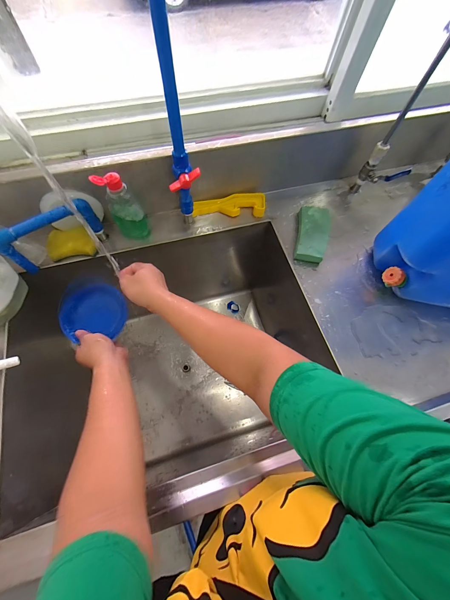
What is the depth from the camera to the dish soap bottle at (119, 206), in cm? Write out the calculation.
Opposite edges: (104, 175), (143, 240)
Real size across the view ≈ 15.7 cm
Apparent size = √((143 - 104)² + (240 - 175)²) = 76 px
Focal length ≈ 250 px
Depth = focal length × real size / apparent size = 250 × 15.7 / 76 = 51.6 cm
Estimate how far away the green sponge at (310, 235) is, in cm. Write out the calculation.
Opposite edges: (315, 206), (309, 264)
Real size across the view ≈ 13.8 cm
Apparent size = √((315 - 309)² + (264 - 206)²) = 58 px
Depth = focal length × real size / apparent size = 250 × 13.8 / 58 = 59.5 cm
